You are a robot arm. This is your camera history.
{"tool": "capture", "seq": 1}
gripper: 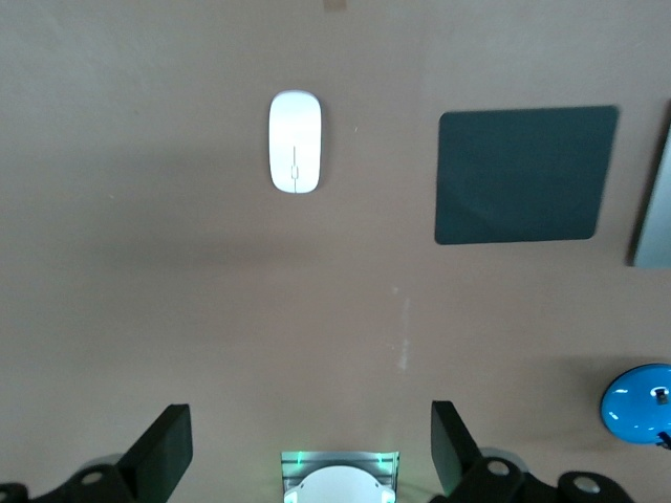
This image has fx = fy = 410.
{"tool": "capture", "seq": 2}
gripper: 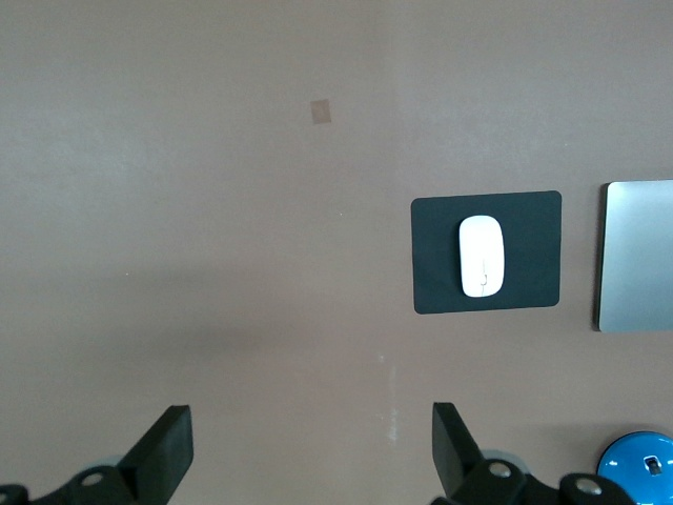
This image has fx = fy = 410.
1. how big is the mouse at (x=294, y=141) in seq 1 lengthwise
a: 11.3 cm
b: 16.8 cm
a: 11.3 cm
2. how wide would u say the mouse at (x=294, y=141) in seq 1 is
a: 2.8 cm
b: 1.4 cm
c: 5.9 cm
c: 5.9 cm
